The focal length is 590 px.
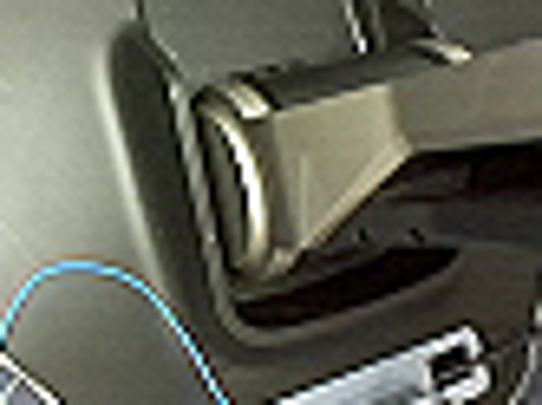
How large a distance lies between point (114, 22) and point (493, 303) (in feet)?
1.170

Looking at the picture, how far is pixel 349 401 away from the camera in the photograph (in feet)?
1.399

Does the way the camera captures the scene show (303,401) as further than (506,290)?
No

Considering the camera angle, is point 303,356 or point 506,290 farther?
point 506,290

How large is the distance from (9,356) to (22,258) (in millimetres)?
61

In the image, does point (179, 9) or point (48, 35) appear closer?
point (48, 35)

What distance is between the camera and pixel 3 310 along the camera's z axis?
0.336 meters

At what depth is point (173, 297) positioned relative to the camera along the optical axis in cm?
38.0

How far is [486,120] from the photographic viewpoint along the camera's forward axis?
0.220 metres

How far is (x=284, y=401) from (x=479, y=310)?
0.180 meters

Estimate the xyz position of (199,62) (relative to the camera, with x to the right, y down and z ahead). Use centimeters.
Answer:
(-5.5, -10.5, 44.5)

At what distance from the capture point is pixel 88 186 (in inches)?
14.47

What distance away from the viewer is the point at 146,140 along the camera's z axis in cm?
37.5

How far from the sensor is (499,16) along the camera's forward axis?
0.541 m

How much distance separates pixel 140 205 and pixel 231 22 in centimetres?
16.8

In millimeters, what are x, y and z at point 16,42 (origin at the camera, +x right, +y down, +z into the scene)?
(-160, -102, 357)

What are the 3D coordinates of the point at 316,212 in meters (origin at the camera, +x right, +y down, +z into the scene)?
(0.022, 0.005, 0.303)

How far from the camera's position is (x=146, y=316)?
375 millimetres

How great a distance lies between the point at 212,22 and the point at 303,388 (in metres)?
0.276

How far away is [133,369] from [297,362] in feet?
0.369

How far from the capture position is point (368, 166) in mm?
267
